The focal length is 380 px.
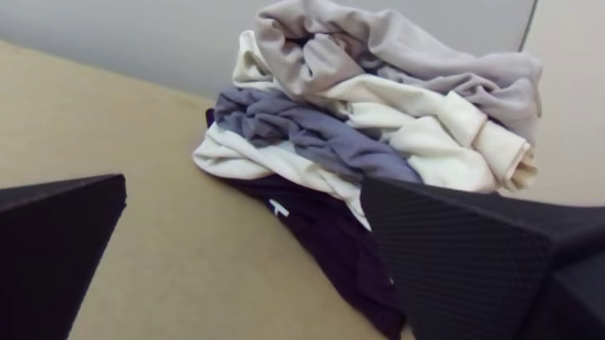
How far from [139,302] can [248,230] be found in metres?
0.124

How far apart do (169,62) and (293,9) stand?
35.3cm

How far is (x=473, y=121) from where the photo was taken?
0.699 feet

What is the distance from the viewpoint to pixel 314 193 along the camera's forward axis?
1.049 feet

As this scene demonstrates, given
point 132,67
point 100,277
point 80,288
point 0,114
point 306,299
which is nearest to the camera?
point 80,288

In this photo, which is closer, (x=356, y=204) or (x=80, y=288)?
(x=80, y=288)

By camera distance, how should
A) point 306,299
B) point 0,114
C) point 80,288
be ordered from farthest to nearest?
point 0,114 → point 306,299 → point 80,288

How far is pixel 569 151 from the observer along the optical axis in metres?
0.831

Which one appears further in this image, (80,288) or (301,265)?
(301,265)

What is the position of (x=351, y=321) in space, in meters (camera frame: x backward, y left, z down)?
(-0.271, -0.039, 0.116)

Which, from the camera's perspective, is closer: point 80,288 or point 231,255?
point 80,288

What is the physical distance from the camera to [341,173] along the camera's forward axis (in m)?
0.290

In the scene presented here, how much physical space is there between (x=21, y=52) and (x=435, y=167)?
0.576 m

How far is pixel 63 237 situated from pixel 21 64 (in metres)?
0.504

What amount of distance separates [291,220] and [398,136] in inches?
5.17

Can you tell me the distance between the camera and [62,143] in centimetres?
32.0

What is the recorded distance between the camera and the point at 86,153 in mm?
324

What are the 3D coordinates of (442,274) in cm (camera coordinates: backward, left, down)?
(-7.5, -3.0, 2.3)

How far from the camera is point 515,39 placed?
0.654 meters

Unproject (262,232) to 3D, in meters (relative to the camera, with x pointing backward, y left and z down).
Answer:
(-0.331, 0.034, 0.055)

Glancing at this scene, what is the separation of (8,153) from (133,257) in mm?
162

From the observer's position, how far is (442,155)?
220mm

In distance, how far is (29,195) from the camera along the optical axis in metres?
0.061
